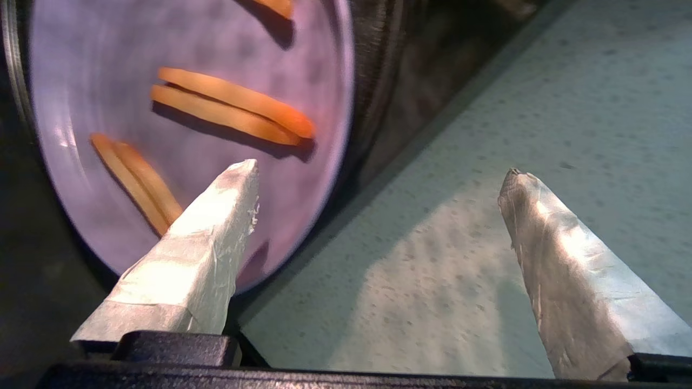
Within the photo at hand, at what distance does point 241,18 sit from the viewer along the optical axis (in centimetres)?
17.1

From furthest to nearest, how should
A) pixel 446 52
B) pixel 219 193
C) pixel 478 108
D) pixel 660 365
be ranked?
1. pixel 478 108
2. pixel 446 52
3. pixel 219 193
4. pixel 660 365

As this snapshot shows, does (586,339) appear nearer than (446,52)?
Yes

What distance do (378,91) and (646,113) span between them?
0.114 meters

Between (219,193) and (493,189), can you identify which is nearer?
(219,193)

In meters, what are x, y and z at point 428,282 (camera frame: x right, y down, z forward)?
(0.047, 0.051, 0.205)

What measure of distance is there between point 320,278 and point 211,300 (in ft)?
0.524

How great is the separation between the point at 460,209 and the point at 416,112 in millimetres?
74

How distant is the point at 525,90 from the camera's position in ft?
0.559

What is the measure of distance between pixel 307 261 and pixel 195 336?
181 millimetres

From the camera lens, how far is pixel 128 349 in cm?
6.1

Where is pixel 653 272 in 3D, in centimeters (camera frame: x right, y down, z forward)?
(13.4, 3.4, 15.1)

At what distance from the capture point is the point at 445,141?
192 mm

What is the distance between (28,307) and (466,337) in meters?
0.270

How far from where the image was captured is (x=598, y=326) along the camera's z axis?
0.242 feet

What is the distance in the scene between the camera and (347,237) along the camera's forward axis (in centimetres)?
22.8

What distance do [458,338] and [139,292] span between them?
17.7cm

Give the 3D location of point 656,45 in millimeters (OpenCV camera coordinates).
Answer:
(125, -61, 141)

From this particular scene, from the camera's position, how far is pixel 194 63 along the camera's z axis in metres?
0.187

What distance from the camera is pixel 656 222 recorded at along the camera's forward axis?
0.488 feet

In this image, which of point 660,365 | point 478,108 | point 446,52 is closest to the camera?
point 660,365

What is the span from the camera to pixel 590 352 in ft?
0.249

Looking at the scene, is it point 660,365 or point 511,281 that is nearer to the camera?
point 660,365
